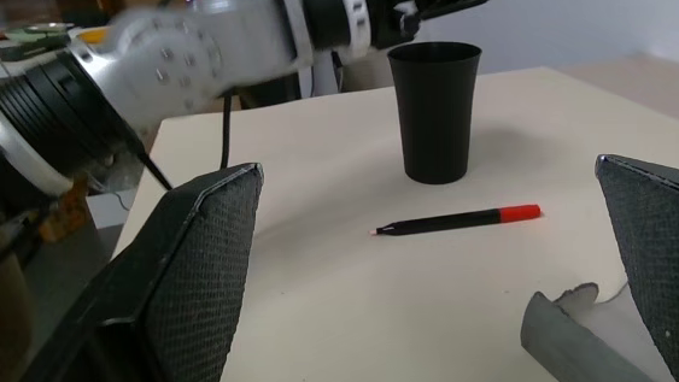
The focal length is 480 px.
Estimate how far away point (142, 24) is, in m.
0.24
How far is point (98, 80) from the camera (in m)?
0.23
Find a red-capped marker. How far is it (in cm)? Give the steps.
Pixel: (524, 212)
Edges: (370, 231), (540, 211)
Size in pixels = √((540 − 370)² + (231 − 211)²) = 171 px
True size ≈ 13.3 cm
Depth = focal length × true size ÷ size in pixels = 480 × 13.3 ÷ 171 = 37.3 cm
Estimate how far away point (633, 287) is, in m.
0.09
